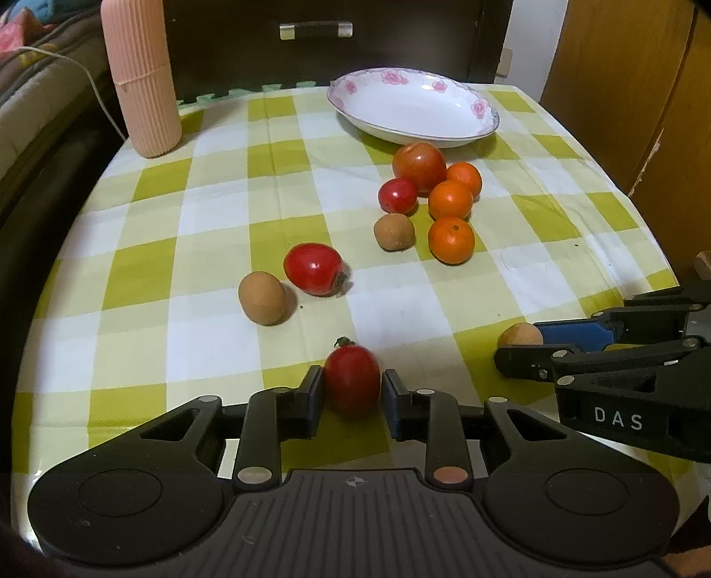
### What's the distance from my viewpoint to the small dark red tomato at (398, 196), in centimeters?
approx. 23.4 cm

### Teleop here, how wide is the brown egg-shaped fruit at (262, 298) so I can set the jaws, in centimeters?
approx. 2.6 cm

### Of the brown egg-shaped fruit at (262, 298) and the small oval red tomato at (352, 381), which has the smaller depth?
the small oval red tomato

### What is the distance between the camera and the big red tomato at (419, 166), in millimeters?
approx. 235 mm

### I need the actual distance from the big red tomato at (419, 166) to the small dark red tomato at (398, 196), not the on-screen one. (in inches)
approx. 1.2 in

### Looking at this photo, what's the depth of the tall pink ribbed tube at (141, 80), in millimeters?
approx. 204 mm

